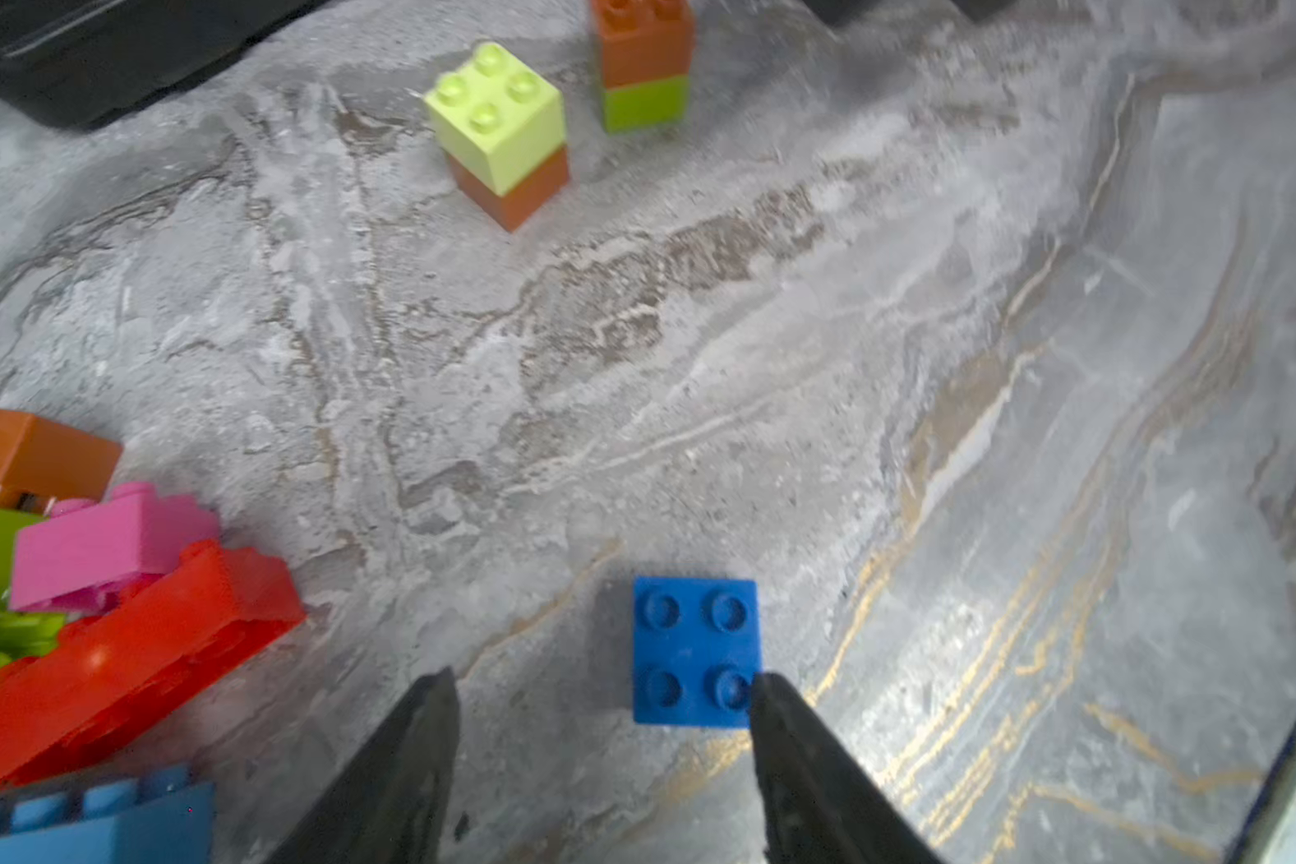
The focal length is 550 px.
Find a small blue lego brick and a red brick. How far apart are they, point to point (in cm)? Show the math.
Small blue lego brick: pixel (696, 651), depth ≈ 13.3 cm
Red brick: pixel (122, 663), depth ≈ 12.9 cm
Offset across the image ≈ 13.5 cm
Depth offset = 13.3 - 12.9 = 0.4 cm
Total distance = sqrt(offset across the image^2 + depth offset^2) = sqrt(13.5^2 + 0.4^2) = 13.5 cm
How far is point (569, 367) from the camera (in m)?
0.18
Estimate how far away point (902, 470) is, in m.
0.17
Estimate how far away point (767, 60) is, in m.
0.22
